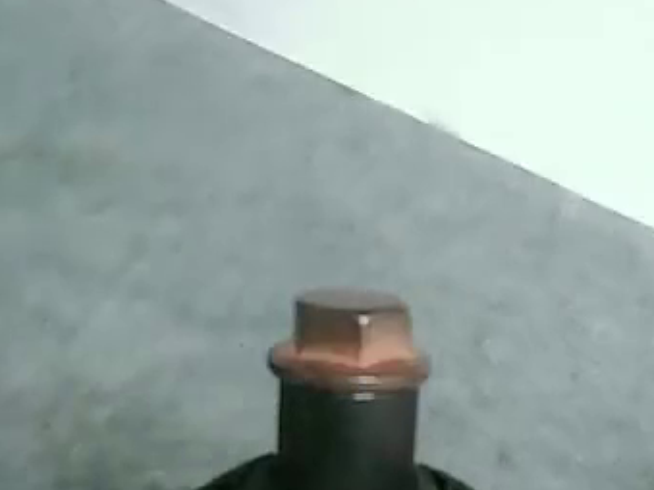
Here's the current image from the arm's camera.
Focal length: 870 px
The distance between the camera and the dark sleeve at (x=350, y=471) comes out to 11 centimeters.
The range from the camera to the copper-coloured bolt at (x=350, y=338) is 11 centimeters.
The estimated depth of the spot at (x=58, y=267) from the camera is 33 centimeters.
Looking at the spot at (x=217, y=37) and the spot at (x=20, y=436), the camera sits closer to the spot at (x=20, y=436).
